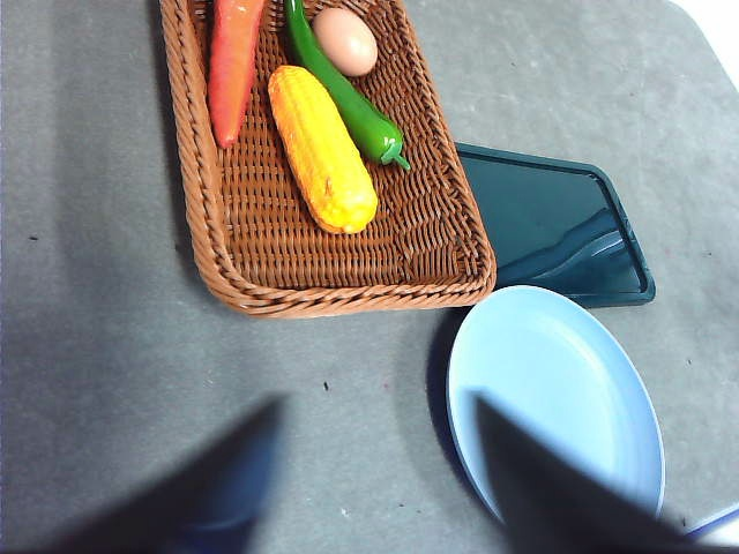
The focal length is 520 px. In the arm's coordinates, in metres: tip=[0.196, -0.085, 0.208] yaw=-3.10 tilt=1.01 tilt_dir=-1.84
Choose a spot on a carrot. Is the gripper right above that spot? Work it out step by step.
Carrot: pixel (233, 64)
Going straight down, the gripper lands at: (215, 524)
Gap right in the picture ≈ -0.046 m (measured parallel to the ground, though from here the point appears right of the landing spot)
Gap up in the picture ≈ 0.267 m
Picture right, in the arm's axes = (cos(yaw), sin(yaw)) = (cos(-3.10), sin(-3.10)) = (-0.999, -0.042)
Picture up, in the arm's axes = (-sin(yaw), cos(yaw)) = (0.042, -0.999)
Move = gap right × picture right + gap up × picture up = -0.046 × (-0.999, -0.042) + 0.267 × (0.042, -0.999) = (0.057, -0.265) m
Goal = tip + move = (0.196, -0.085) + (0.057, -0.265) = (0.253, -0.350) m
Distance to move = √(0.057² + (-0.265)²) = 0.271 m
Lined up (within 0.02 m)? 0.271 ≥ 0.02, so no
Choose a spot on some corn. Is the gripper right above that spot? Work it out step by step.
Corn: pixel (321, 149)
Going straight down, the gripper lands at: (215, 524)
Gap right in the picture ≈ 0.017 m
Gap up in the picture ≈ 0.210 m
Picture right, in the arm's axes = (cos(yaw), sin(yaw)) = (cos(-3.10), sin(-3.10)) = (-0.999, -0.042)
Picture up, in the arm's axes = (-sin(yaw), cos(yaw)) = (0.042, -0.999)
Move = gap right × picture right + gap up × picture up = 0.017 × (-0.999, -0.042) + 0.210 × (0.042, -0.999) = (-0.008, -0.211) m
Goal = tip + move = (0.196, -0.085) + (-0.008, -0.211) = (0.188, -0.296) m
Distance to move = √((-0.008)² + (-0.211)²) = 0.211 m
Lined up (within 0.02 m)? 0.211 ≥ 0.02, so no
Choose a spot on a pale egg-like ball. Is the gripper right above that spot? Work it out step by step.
Pale egg-like ball: pixel (344, 39)
Going straight down, the gripper lands at: (215, 524)
Gap right in the picture ≈ 0.029 m
Gap up in the picture ≈ 0.339 m
Picture right, in the arm's axes = (cos(yaw), sin(yaw)) = (cos(-3.10), sin(-3.10)) = (-0.999, -0.042)
Picture up, in the arm's axes = (-sin(yaw), cos(yaw)) = (0.042, -0.999)
Move = gap right × picture right + gap up × picture up = 0.029 × (-0.999, -0.042) + 0.339 × (0.042, -0.999) = (-0.015, -0.340) m
Goal = tip + move = (0.196, -0.085) + (-0.015, -0.340) = (0.181, -0.425) m
Distance to move = √((-0.015)² + (-0.340)²) = 0.340 m
Lined up (within 0.02 m)? 0.340 ≥ 0.02, so no
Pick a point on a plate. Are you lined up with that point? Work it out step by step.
Plate: pixel (554, 394)
Going straight down, the gripper lands at: (215, 524)
Gap right in the picture ≈ 0.247 m
Gap up in the picture ≈ 0.109 m
Picture right, in the arm's axes = (cos(yaw), sin(yaw)) = (cos(-3.10), sin(-3.10)) = (-0.999, -0.042)
Picture up, in the arm's axes = (-sin(yaw), cos(yaw)) = (0.042, -0.999)
Move = gap right × picture right + gap up × picture up = 0.247 × (-0.999, -0.042) + 0.109 × (0.042, -0.999) = (-0.242, -0.119) m
Goal = tip + move = (0.196, -0.085) + (-0.242, -0.119) = (-0.046, -0.204) m
Distance to move = √((-0.242)² + (-0.119)²) = 0.270 m
Lined up (within 0.02 m)? 0.270 ≥ 0.02, so no
